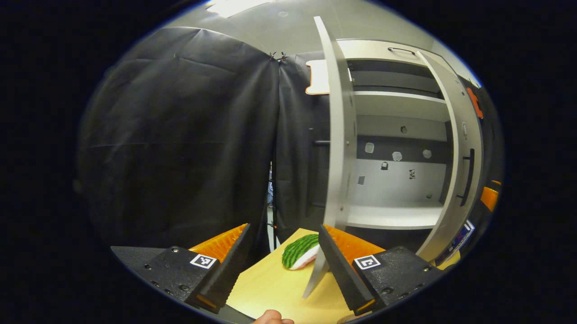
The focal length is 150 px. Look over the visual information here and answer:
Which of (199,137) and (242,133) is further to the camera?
(242,133)

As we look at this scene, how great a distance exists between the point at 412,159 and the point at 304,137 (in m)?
0.582

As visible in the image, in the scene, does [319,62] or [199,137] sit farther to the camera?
[319,62]

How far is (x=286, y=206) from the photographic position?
2.771ft

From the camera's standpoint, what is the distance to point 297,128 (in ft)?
2.587

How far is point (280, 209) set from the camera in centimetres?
84.3

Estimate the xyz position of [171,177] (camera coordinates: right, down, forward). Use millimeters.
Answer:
(-367, 49, 338)

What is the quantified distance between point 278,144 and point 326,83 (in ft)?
1.551

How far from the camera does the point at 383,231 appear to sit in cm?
46.4

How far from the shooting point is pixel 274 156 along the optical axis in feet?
2.633

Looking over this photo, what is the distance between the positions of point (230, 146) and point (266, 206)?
1.533 ft

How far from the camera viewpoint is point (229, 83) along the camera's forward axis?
0.477m

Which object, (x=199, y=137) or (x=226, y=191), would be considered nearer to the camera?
(x=199, y=137)

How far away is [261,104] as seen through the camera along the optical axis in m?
0.658

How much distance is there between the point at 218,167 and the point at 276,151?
1.241 feet

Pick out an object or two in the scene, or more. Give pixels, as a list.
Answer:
- table [270, 287]

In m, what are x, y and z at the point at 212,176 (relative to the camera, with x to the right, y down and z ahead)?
(-0.274, 0.051, 0.469)

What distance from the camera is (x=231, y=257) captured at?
0.248ft
